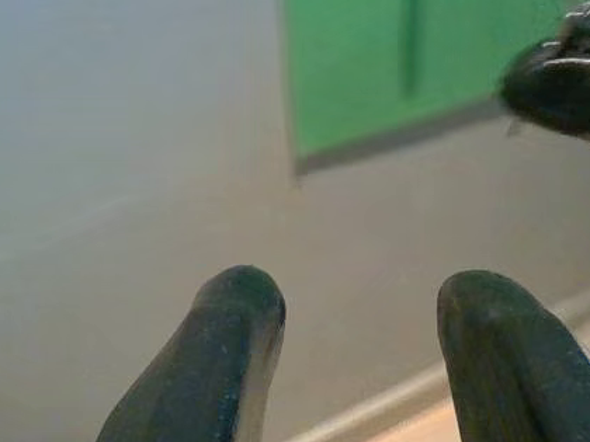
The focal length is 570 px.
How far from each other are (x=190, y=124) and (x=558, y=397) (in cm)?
38.8

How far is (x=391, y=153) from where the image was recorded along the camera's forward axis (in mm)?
530

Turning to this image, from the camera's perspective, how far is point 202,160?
0.448m

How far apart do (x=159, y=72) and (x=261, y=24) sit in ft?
0.253

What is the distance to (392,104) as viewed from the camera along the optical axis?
487 millimetres

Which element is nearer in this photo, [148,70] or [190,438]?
[190,438]

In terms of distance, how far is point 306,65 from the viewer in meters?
0.430

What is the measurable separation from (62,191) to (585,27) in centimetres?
35.8

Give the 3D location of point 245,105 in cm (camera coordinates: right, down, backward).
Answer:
(-3.7, -8.5, -43.2)

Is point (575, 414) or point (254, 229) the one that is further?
point (254, 229)

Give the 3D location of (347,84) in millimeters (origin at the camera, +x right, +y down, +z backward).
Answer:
(42, -107, -455)

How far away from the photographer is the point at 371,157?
1.710 feet

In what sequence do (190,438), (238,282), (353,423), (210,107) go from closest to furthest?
(190,438) → (238,282) → (210,107) → (353,423)

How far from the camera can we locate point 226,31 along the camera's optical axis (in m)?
0.392

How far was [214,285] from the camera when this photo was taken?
0.090 metres

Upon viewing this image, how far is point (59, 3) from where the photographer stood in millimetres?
341

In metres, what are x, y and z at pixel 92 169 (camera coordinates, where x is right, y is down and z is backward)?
(-0.146, -0.037, -0.417)

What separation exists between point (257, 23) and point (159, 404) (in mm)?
368

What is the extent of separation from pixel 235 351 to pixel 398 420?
883 millimetres

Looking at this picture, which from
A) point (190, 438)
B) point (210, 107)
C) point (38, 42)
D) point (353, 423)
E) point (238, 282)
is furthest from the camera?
point (353, 423)

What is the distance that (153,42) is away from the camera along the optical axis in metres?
0.378

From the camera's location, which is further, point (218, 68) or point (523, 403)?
point (218, 68)
